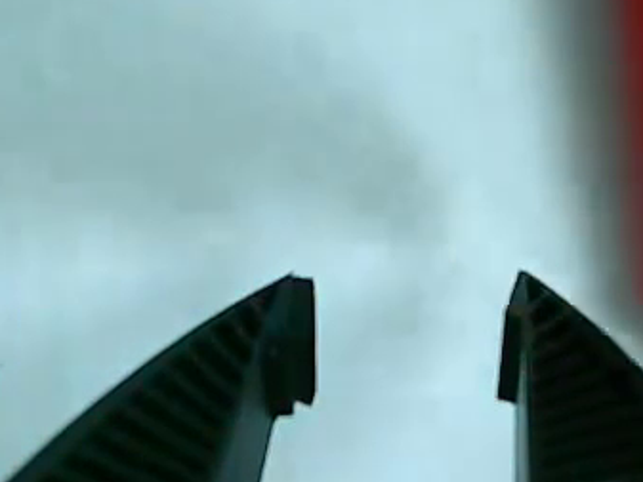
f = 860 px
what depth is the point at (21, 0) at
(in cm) 13.8 cm
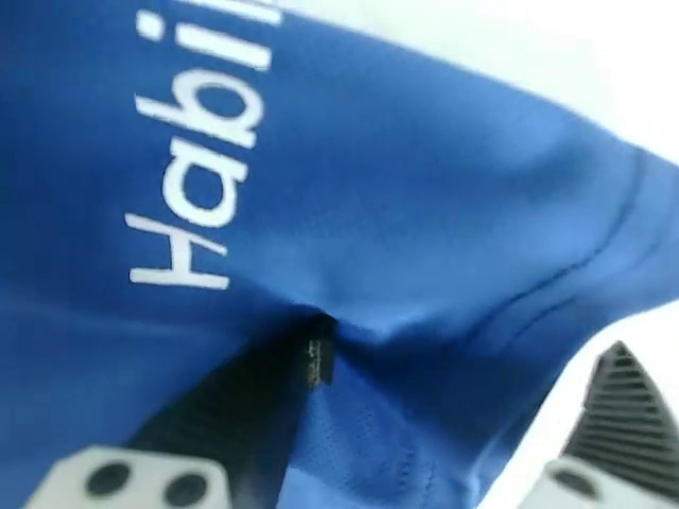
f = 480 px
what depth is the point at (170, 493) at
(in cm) 7.1 cm
